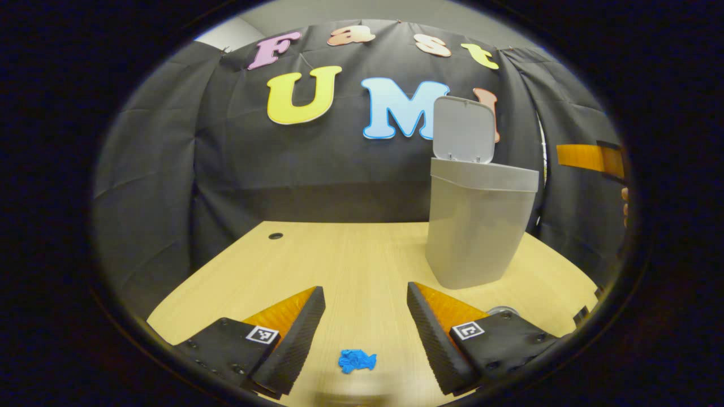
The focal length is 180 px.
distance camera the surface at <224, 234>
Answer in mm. 803
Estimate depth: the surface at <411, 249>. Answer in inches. 21.3
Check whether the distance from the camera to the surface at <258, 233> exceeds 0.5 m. yes
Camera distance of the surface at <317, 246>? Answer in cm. 56.8
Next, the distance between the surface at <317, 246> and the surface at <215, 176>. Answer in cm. 69.4
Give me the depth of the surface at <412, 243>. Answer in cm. 57.3
